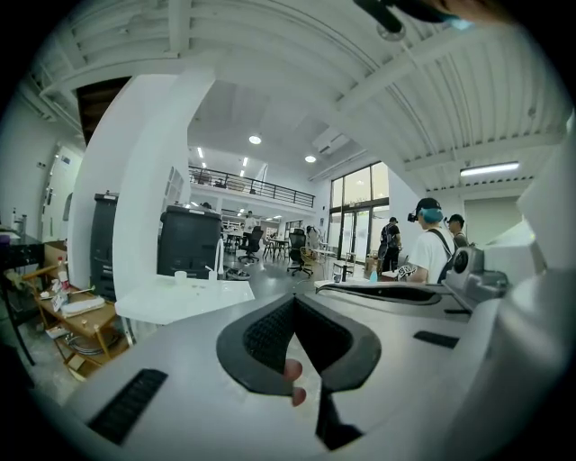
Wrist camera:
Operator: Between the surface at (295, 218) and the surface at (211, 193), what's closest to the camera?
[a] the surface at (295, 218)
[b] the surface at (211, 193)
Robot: b
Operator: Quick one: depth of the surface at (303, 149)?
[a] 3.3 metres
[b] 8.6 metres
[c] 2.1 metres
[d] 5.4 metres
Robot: d
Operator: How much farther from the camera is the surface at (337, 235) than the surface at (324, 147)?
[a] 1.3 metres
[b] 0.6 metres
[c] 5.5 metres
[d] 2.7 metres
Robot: a
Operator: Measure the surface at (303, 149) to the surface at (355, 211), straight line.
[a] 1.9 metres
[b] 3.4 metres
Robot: b
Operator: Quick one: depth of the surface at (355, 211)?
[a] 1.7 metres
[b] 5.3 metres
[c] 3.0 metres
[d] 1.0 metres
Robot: b
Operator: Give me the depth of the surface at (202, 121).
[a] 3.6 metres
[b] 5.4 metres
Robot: a
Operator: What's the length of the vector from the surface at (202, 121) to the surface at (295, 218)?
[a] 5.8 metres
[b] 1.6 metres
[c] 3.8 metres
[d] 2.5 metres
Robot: a
